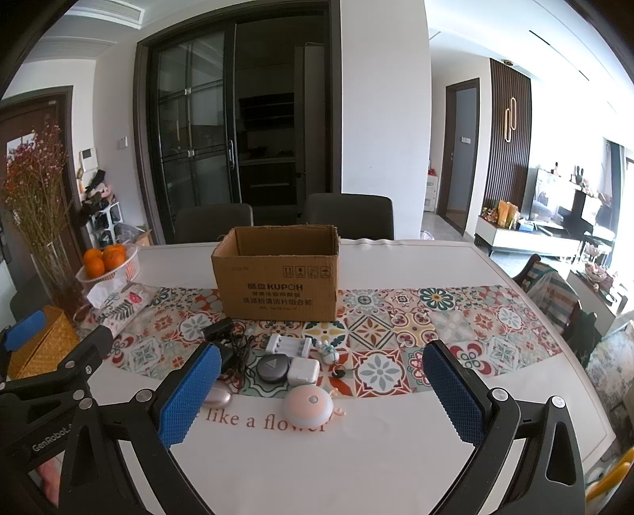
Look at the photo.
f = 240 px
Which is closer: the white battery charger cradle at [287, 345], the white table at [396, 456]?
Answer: The white table.
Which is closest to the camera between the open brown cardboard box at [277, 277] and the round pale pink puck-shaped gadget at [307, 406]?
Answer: The round pale pink puck-shaped gadget.
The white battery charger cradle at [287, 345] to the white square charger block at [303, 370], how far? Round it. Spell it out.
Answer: Eight centimetres.
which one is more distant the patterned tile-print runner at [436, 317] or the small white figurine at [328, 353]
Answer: The patterned tile-print runner.
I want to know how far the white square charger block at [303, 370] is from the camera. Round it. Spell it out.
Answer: Thirty-six centimetres.
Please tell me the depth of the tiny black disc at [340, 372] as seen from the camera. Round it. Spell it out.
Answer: Thirty-eight centimetres.
